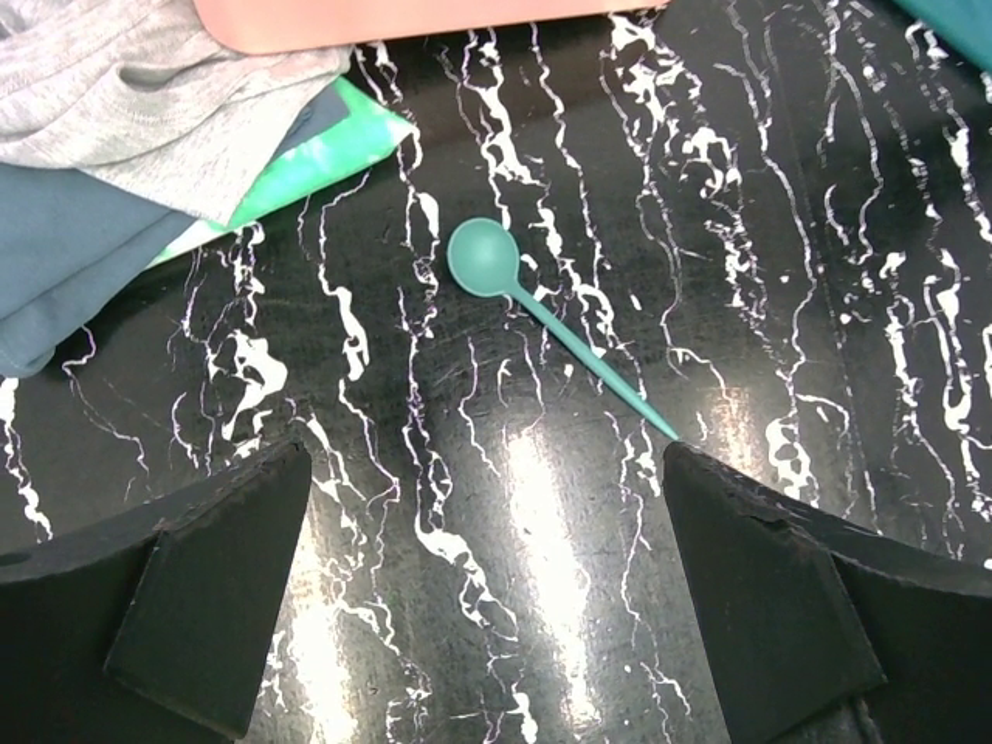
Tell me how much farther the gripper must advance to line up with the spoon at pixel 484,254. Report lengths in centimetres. 19.2 centimetres
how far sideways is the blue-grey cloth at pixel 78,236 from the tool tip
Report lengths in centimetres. left 19.8 centimetres
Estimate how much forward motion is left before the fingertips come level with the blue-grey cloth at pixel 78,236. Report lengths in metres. 0.151 metres
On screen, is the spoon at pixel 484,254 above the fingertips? yes
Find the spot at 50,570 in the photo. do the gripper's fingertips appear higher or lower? higher
